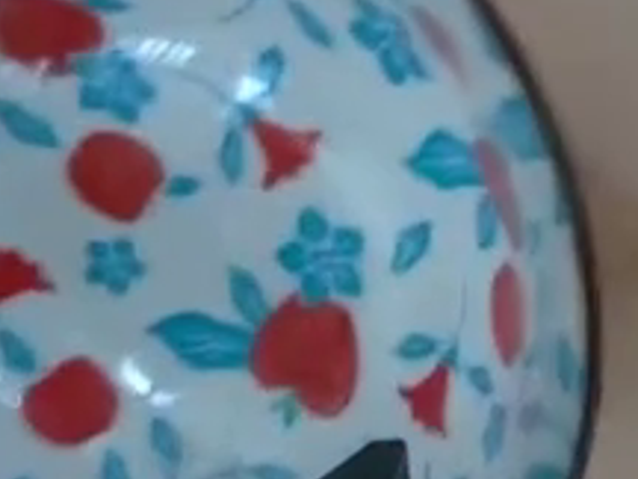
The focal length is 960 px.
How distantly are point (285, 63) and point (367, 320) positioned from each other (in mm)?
41

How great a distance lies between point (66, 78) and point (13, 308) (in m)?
0.038

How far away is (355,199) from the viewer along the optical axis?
15.2cm

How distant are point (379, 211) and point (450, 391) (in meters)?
0.030

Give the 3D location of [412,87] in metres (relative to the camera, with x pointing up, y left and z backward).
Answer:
(0.022, -0.014, -0.142)

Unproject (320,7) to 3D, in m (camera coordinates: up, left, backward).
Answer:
(0.032, -0.001, -0.138)

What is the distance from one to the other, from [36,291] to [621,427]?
0.322ft

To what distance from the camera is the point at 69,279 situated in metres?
0.166

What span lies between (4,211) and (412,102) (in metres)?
0.066

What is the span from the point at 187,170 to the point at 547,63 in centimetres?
5.9

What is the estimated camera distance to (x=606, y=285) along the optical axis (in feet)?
0.498

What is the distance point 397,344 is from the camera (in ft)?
0.503

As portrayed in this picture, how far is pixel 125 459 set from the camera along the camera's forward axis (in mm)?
162

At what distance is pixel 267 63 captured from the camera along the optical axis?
0.486ft

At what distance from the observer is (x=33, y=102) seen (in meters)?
0.155

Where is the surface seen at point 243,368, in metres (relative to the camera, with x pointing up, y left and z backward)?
(-0.021, 0.012, -0.163)

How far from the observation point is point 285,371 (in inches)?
6.34

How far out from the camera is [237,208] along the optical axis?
159 millimetres
